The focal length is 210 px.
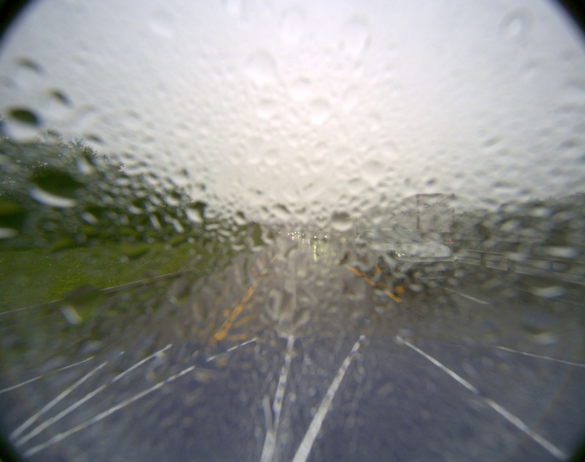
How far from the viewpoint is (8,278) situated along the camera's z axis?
25.5 feet

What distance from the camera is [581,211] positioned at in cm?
2662

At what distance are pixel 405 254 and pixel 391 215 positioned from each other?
43.7 feet

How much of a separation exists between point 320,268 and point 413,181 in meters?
9.63

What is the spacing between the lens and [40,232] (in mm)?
18000

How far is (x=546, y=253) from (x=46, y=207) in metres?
38.2

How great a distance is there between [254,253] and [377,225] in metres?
13.0

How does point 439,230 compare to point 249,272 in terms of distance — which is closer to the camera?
point 249,272

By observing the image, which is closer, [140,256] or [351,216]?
[140,256]

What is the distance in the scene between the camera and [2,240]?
16.9 meters

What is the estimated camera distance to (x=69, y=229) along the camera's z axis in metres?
18.9

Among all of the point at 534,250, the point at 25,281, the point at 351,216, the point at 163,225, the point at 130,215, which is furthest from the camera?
the point at 351,216

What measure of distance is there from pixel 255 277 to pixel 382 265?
435 cm

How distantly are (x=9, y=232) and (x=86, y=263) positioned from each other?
14340 mm

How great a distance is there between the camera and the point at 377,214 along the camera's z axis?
2130 centimetres

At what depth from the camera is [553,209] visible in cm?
2948

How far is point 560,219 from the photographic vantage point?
29371 mm

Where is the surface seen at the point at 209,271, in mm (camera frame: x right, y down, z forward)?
(-3477, 1584, 8462)

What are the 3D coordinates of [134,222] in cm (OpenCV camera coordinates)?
(-1957, -125, 2527)

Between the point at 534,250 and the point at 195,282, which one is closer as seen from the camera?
the point at 195,282

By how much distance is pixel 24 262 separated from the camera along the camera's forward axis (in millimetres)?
10739

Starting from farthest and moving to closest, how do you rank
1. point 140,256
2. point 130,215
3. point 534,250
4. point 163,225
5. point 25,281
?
point 163,225 > point 130,215 > point 140,256 > point 534,250 > point 25,281

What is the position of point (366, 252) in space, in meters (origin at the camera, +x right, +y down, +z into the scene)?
(2.63, 0.71, 7.41)
